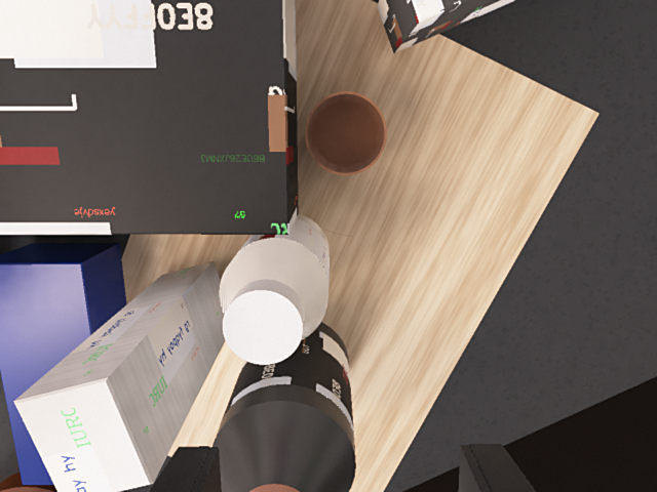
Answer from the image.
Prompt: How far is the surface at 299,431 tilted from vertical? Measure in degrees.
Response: ~36 degrees

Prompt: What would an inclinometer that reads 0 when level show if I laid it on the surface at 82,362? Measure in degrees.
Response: ~90 degrees

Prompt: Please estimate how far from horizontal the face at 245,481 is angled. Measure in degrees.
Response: ~54 degrees

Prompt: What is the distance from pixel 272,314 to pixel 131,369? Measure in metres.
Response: ~0.05 metres

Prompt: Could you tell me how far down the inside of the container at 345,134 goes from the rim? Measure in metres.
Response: ~0.03 metres

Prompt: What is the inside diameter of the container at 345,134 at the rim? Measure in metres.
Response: ~0.04 metres

